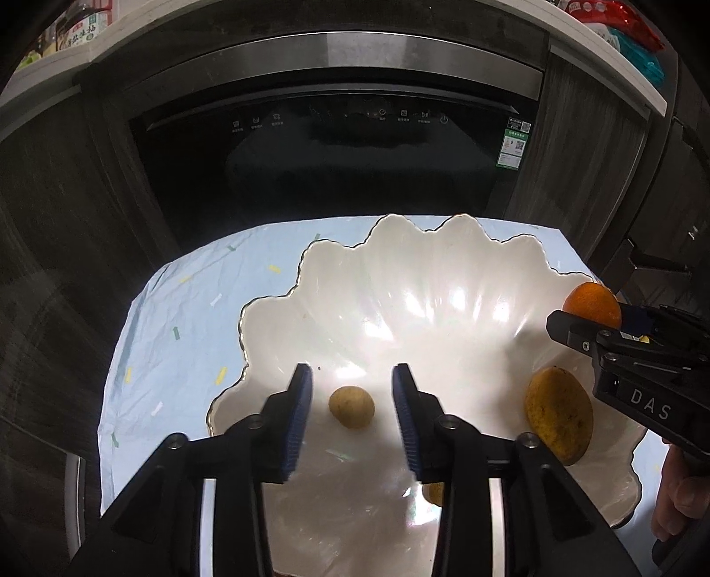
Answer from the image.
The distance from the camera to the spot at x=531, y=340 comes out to 19.1 cm.
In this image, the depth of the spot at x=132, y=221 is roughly 32.6 cm.
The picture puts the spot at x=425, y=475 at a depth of 6.4 cm.
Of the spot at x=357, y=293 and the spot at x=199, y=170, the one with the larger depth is the spot at x=199, y=170.
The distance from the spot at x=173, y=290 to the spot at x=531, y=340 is 33.7 cm.
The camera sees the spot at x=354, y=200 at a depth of 39.1 cm.
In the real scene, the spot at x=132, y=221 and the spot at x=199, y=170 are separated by 15.1 cm, point to point.
